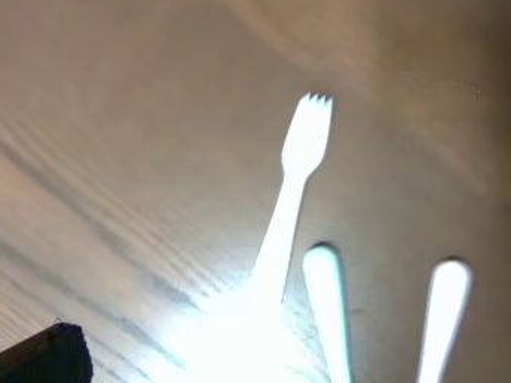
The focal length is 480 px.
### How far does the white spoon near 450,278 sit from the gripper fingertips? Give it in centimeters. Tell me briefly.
That's about 26.8 cm.

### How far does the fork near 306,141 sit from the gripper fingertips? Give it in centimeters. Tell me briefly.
That's about 25.8 cm.

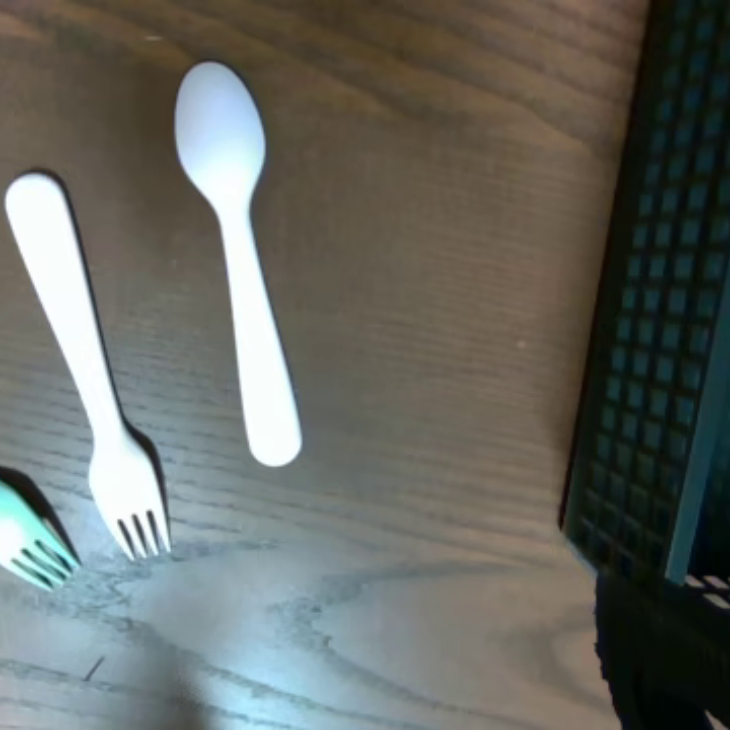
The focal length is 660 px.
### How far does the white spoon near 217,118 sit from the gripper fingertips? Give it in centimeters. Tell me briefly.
That's about 20.3 cm.

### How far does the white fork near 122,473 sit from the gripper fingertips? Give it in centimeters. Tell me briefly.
That's about 18.5 cm.

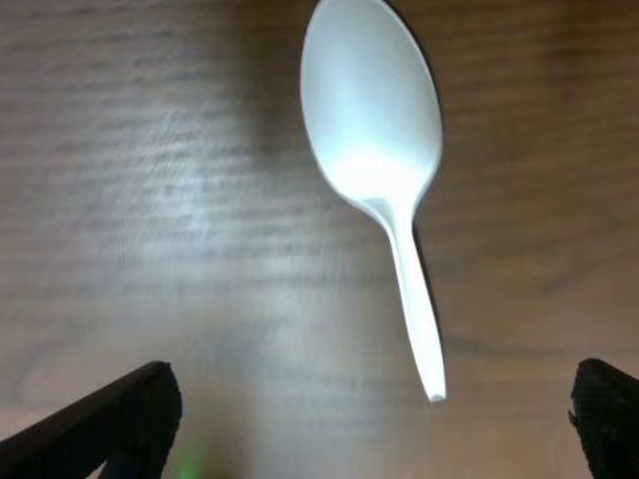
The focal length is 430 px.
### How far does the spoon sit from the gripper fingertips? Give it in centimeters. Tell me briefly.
That's about 7.2 cm.

